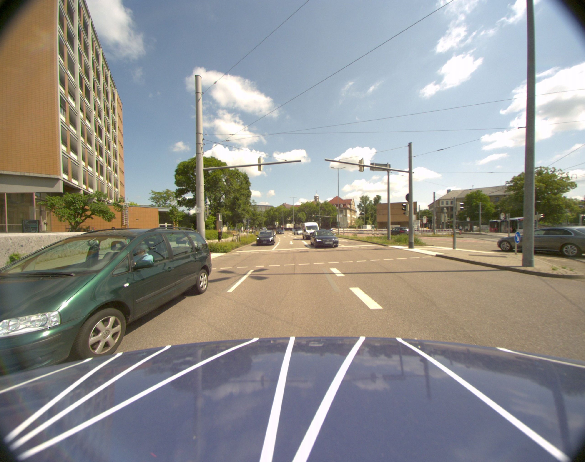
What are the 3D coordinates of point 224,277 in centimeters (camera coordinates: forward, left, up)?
(791, 258, -179)

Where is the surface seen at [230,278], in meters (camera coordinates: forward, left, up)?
(7.68, 2.30, -1.78)

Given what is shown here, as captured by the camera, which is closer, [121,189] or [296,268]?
[296,268]

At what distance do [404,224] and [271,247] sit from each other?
153 ft

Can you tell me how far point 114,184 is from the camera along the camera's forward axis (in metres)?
50.1

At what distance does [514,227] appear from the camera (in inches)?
1510

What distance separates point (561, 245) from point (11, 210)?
161 ft

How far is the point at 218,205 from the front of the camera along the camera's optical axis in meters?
53.0

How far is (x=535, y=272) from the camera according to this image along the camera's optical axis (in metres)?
6.51

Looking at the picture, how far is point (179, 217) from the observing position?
2921cm

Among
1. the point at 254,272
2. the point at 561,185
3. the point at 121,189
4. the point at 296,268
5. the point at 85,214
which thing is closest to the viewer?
the point at 254,272

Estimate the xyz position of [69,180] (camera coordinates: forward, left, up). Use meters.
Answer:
(26.96, 28.88, 6.55)

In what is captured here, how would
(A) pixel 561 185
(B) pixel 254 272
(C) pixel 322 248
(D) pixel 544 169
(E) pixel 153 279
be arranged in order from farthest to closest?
(D) pixel 544 169 > (A) pixel 561 185 > (C) pixel 322 248 > (B) pixel 254 272 > (E) pixel 153 279

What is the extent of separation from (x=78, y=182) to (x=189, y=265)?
38419mm

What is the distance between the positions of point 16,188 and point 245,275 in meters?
32.0

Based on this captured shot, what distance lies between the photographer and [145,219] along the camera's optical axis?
31.9 meters

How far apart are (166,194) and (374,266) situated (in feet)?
291

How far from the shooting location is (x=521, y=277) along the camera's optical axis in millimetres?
6380

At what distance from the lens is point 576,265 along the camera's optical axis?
8183mm

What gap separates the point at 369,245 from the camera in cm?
1891

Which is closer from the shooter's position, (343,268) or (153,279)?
(153,279)

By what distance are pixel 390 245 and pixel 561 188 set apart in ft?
300

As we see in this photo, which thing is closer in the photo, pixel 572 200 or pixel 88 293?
pixel 88 293
